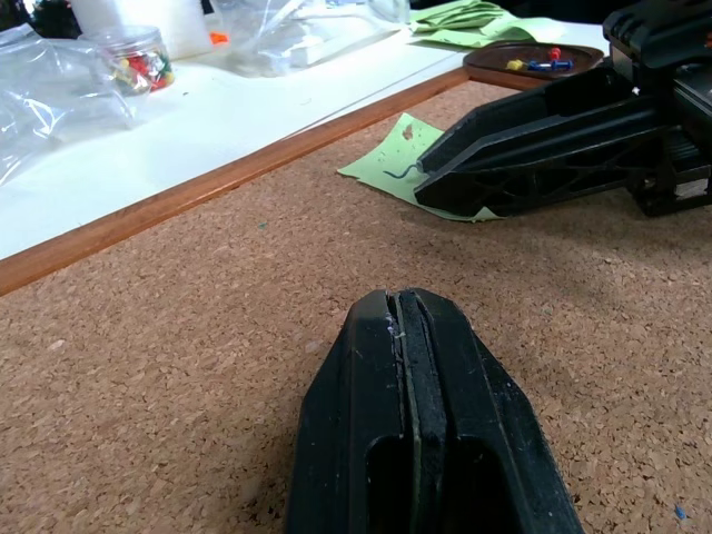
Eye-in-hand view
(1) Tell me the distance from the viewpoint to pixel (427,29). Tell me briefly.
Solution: Pixel (427,29) has a depth from the camera of 18.5 inches.
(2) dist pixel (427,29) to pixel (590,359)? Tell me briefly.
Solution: distance from pixel (427,29) to pixel (590,359) is roughly 18.2 inches
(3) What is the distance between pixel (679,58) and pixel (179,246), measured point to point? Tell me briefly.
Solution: Straight-line distance, pixel (679,58) to pixel (179,246): 6.6 inches.
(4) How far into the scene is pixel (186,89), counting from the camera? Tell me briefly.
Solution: From the viewpoint of this photo, pixel (186,89) is 13.7 inches away.
